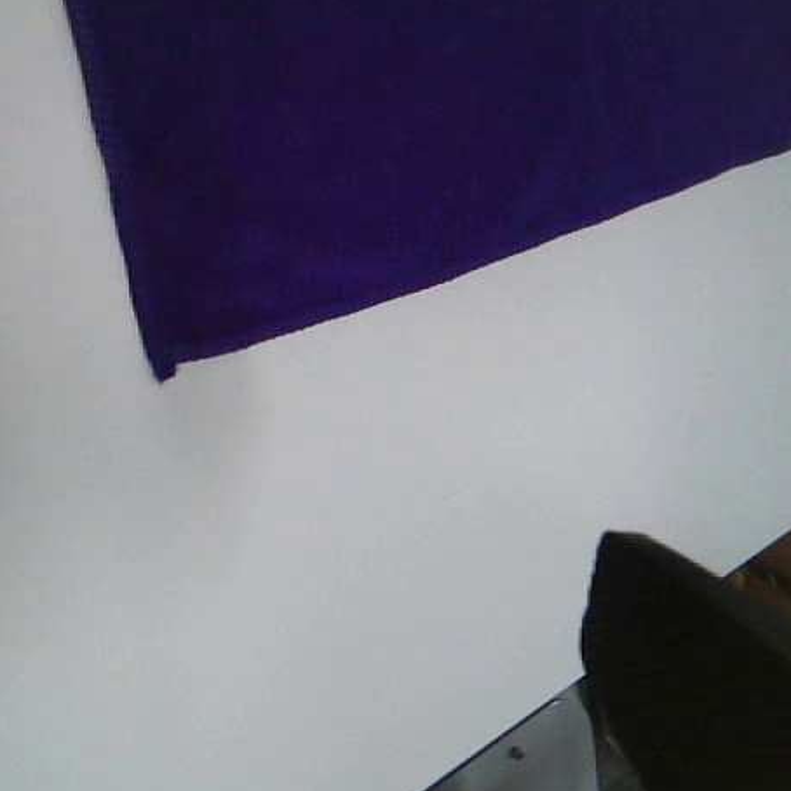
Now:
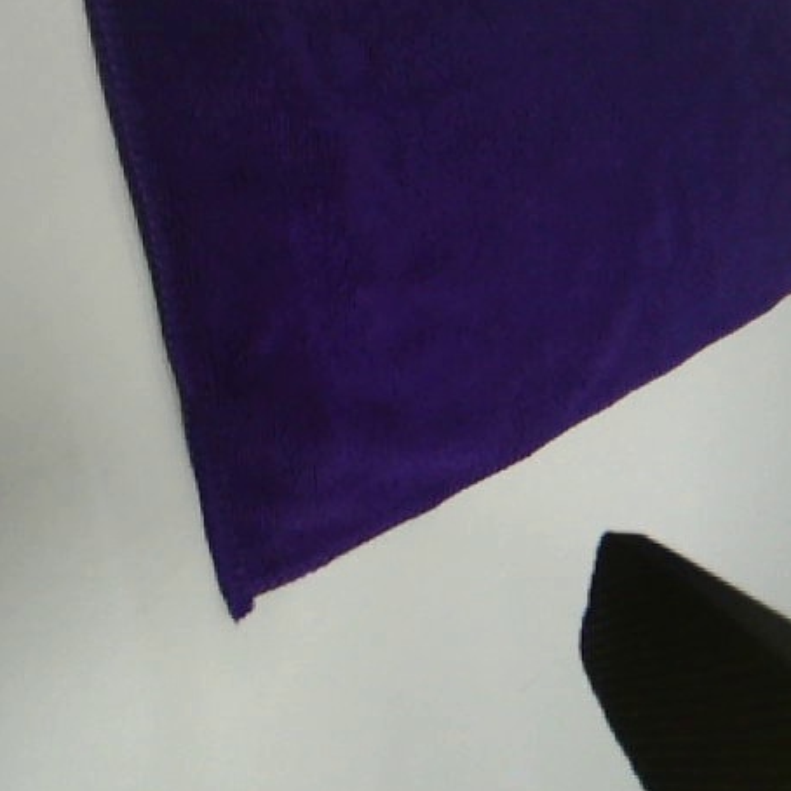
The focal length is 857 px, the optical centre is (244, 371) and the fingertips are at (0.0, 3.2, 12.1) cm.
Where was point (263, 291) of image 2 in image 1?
[184, 90]
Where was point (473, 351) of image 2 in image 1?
[392, 173]
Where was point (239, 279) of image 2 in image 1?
[161, 76]
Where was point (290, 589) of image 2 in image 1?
[213, 364]
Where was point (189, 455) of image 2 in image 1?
[116, 231]
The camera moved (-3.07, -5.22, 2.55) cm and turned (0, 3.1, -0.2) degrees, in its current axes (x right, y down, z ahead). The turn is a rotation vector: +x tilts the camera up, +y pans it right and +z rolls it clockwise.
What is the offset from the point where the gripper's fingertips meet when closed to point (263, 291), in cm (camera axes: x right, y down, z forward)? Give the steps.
Same point in image 1: (184, 90)
Lens distortion: small
With the camera's turn undone = (184, 90) rotated by (0, -3.1, 0.2) degrees = (138, 88)
Parallax in y = 88 − 291 = -203 px
Pixels from centre = 88 − 371 = -283 px
Depth = (focal length × move down − pixels from centre × move ahead) / parallax = (857 × (-5.22) − (-283) × 2.55) / (-203) = (-4473.54 − (-721.65)) / (-203) = -3751.89 / (-203) = 18.5 cm
Right of the camera = (x − centre x) × depth / focal length = (263 − 244) × 18.5 / 857 = 0.4 cm
Down from the camera = (y − centre y) × depth / focal length = (291 − 371) × 18.5 / 857 = -1.7 cm
Offset = (right, down, depth) − fingertips = (0.4, -1.7, 18.5) − (0.0, 3.2, 12.1) = (0.4, -4.9, 6.4) cm
Between the fingers? no
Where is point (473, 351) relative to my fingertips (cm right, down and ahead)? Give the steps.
Same point in image 1: (392, 173)
Lens distortion: small
With the camera's turn undone = (392, 173) rotated by (0, -3.1, 0.2) degrees = (345, 175)
Parallax in y = 175 − 351 = -176 px
Pixels from centre = 175 − 371 = -196 px
Depth = (focal length × move down − pixels from centre × move ahead) / parallax = (857 × (-5.22) − (-196) × 2.55) / (-176) = (-4473.54 − (-499.8)) / (-176) = -3973.74 / (-176) = 22.6 cm
Right of the camera = (x − centre x) × depth / focal length = (473 − 244) × 22.6 / 857 = 6.0 cm
Down from the camera = (y − centre y) × depth / focal length = (351 − 371) × 22.6 / 857 = -0.5 cm
Offset = (right, down, depth) − fingertips = (6.0, -0.5, 22.6) − (0.0, 3.2, 12.1) = (6.0, -3.7, 10.5) cm
Between the fingers? no
